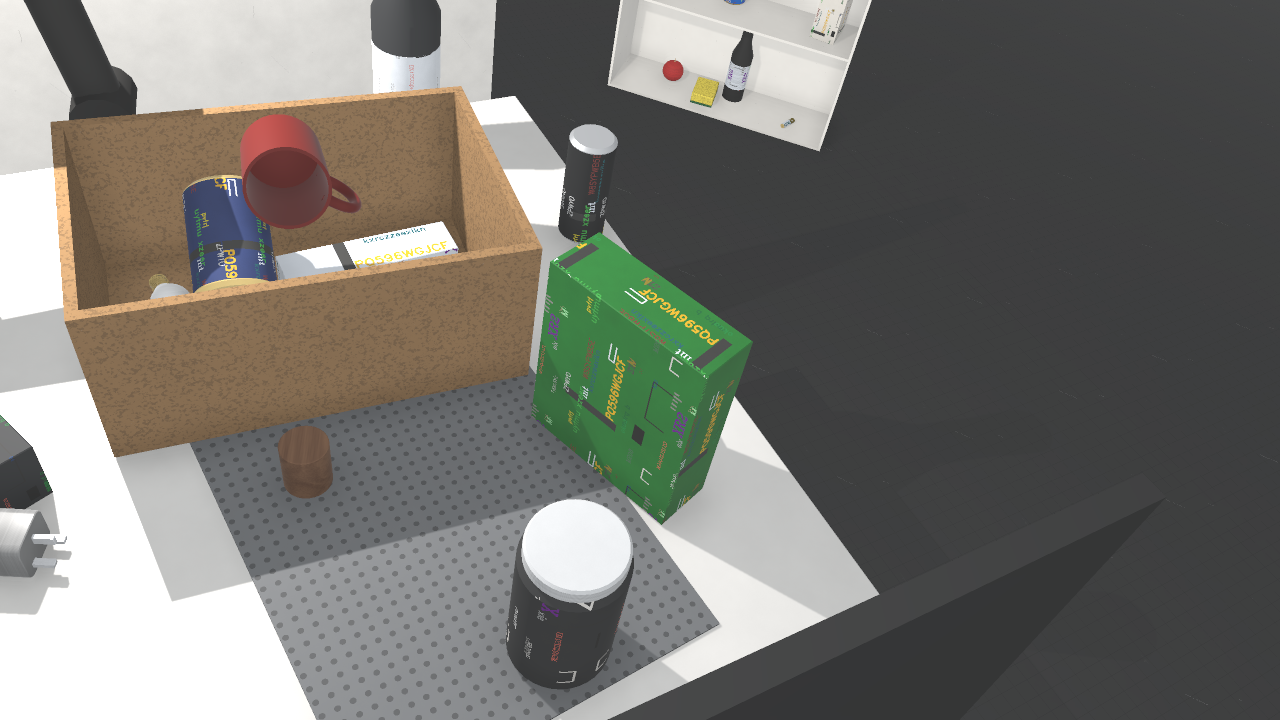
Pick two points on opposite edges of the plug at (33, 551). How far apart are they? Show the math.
True span ≈ 5.2 cm
Edges: (33, 510), (33, 575)
Apparent span = 575 - 510 = 65 px
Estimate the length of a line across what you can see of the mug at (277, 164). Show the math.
True span ≈ 10.7 cm
Edges: (250, 125), (315, 219)
Apparent span = √((315 - 250)² + (219 - 125)²) = 114 px
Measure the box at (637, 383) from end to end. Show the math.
True span ≈ 18.8 cm
Edges: (543, 316), (718, 441)
Apparent span = √((718 - 543)² + (441 - 316)²) = 215 px
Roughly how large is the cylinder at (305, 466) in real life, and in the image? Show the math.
True span ≈ 6.3 cm
Edges: (301, 426), (309, 497)
Apparent span = √((309 - 301)² + (497 - 426)²) = 71 px
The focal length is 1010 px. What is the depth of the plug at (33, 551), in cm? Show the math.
Depth = focal length × true span / apparent span = 1010 × 5.2 / 65 = 80.8 cm
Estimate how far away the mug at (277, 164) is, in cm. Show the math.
Depth = focal length × true span / apparent span = 1010 × 10.7 / 114 = 94.8 cm
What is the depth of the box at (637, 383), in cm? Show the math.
Depth = focal length × true span / apparent span = 1010 × 18.8 / 215 = 88.3 cm
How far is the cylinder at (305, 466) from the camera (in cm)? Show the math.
Depth = focal length × true span / apparent span = 1010 × 6.3 / 71 = 89.6 cm
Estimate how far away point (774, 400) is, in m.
2.144
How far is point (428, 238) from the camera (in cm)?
107.0
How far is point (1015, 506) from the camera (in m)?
2.049
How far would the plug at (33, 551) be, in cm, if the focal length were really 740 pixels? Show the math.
Depth = focal length × true span / apparent span = 740 × 5.2 / 65 = 59.2 cm
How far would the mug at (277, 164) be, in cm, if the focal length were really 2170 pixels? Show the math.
Depth = focal length × true span / apparent span = 2170 × 10.7 / 114 = 203.7 cm
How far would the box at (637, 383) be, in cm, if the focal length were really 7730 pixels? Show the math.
Depth = focal length × true span / apparent span = 7730 × 18.8 / 215 = 675.9 cm
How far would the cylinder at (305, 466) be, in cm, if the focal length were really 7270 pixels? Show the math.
Depth = focal length × true span / apparent span = 7270 × 6.3 / 71 = 645.1 cm
